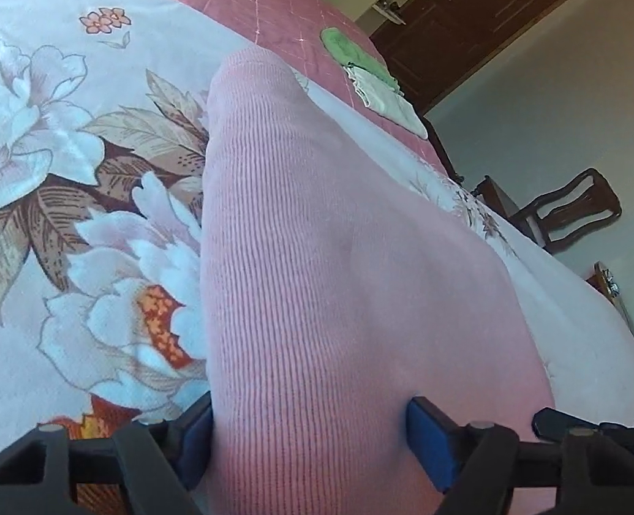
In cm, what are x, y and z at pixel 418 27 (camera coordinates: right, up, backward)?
(67.2, 155.3, -275.5)

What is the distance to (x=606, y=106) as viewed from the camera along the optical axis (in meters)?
2.278

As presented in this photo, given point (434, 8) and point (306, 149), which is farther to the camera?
point (434, 8)

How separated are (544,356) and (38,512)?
0.411 m

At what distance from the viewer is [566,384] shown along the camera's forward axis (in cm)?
38.5

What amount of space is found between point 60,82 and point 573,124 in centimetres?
294.4

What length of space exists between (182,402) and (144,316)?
0.032 metres

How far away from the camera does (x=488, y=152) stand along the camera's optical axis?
9.654 feet

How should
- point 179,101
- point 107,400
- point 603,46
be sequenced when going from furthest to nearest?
point 603,46 > point 179,101 > point 107,400

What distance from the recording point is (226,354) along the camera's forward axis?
0.121 meters

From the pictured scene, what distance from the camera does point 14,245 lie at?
125mm

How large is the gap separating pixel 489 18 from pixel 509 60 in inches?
14.90

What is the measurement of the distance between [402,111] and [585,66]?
6.541 ft

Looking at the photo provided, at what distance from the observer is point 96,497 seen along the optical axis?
100 mm

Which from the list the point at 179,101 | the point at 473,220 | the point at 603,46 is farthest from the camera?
the point at 603,46

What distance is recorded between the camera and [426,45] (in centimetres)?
287.7

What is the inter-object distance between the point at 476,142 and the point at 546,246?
3.321ft

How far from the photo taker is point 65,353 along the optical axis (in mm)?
120

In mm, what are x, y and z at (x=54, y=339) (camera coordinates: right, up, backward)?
(-79, -23, -120)

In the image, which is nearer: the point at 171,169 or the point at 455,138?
the point at 171,169

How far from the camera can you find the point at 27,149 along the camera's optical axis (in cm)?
14.3

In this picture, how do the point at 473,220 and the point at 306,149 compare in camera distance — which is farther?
the point at 473,220

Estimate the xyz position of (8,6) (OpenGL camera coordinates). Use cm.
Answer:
(-15.4, 13.1, -16.6)
